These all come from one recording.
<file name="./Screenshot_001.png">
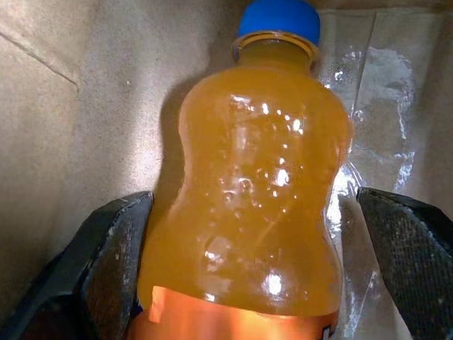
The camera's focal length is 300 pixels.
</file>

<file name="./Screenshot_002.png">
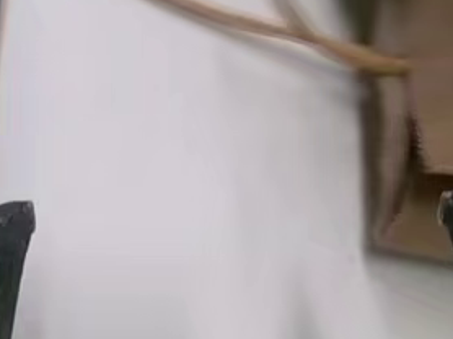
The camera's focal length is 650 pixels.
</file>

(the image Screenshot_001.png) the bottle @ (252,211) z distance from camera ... 7.5 centimetres
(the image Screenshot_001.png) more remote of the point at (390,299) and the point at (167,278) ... The point at (390,299)
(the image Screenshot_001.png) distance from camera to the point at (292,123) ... 7.6 centimetres
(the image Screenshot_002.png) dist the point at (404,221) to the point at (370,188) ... 1.7 centimetres
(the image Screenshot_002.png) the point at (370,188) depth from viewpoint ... 20.4 centimetres
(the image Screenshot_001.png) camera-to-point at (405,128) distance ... 11.6 centimetres
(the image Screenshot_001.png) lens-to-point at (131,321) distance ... 7.9 centimetres
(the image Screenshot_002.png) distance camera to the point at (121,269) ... 16.8 centimetres
